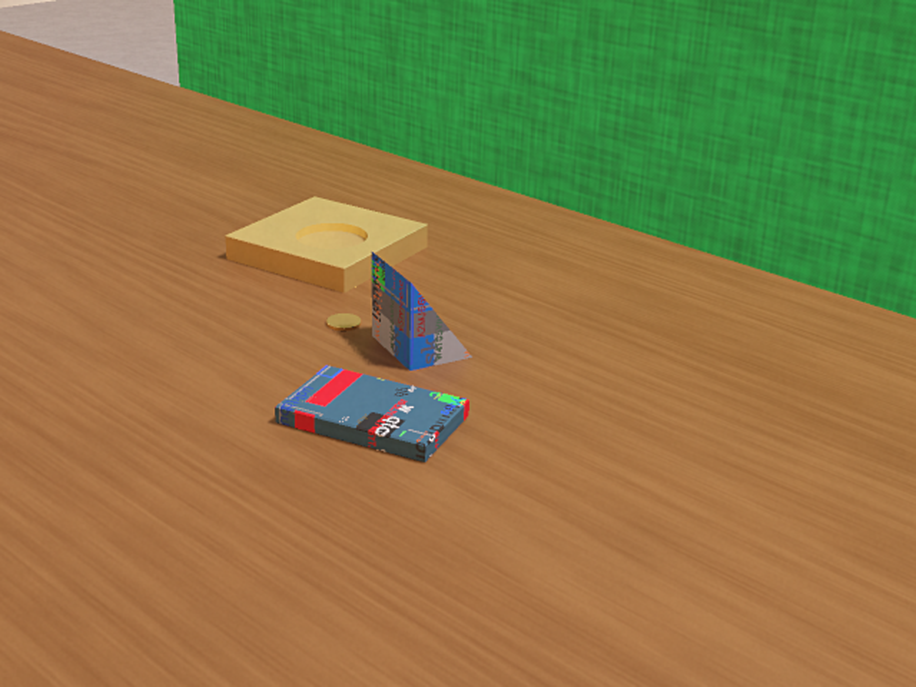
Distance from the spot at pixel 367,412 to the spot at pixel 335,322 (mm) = 110
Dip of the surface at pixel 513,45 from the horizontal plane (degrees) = 90
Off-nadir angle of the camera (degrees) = 64
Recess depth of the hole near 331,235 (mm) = 5
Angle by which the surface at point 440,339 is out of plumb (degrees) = 0
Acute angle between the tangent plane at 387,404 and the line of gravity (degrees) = 90
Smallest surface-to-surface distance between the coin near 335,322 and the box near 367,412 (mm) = 56
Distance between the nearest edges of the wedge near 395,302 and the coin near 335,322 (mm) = 11
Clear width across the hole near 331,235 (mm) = 42
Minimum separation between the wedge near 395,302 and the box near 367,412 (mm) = 28
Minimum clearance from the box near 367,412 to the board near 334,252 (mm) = 105
